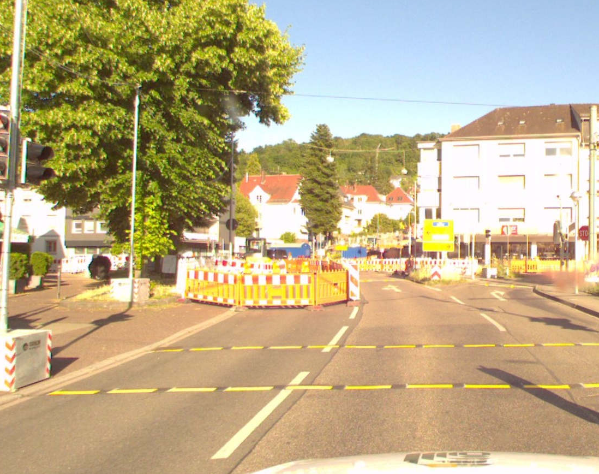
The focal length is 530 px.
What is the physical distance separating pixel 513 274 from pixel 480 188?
1692 centimetres

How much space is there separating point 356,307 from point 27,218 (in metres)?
66.3

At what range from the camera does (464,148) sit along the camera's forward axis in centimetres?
4777

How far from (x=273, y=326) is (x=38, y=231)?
66848mm

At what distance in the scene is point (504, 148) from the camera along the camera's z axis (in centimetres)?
4600

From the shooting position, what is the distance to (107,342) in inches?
426

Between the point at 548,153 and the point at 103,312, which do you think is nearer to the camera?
the point at 103,312

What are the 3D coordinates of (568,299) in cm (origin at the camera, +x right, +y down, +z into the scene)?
(837, 194, 1507)

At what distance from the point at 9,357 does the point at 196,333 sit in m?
4.89

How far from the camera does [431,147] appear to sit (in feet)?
163

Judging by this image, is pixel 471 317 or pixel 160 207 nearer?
pixel 471 317

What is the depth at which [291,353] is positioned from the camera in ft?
28.3

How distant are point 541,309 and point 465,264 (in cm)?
3101

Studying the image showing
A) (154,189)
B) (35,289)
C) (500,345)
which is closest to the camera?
(500,345)

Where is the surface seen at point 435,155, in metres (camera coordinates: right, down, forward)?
(13.12, -7.76, 49.58)

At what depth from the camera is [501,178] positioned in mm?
46025

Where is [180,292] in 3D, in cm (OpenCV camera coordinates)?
(-361, 182, 1897)

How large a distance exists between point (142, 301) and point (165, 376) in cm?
929

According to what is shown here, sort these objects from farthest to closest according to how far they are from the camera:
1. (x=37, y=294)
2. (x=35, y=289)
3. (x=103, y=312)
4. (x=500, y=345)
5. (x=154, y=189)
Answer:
1. (x=35, y=289)
2. (x=37, y=294)
3. (x=154, y=189)
4. (x=103, y=312)
5. (x=500, y=345)

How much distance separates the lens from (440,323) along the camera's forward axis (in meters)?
11.2

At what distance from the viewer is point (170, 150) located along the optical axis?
18271 millimetres

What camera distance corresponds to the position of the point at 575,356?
23.0 feet

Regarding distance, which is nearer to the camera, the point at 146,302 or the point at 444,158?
the point at 146,302
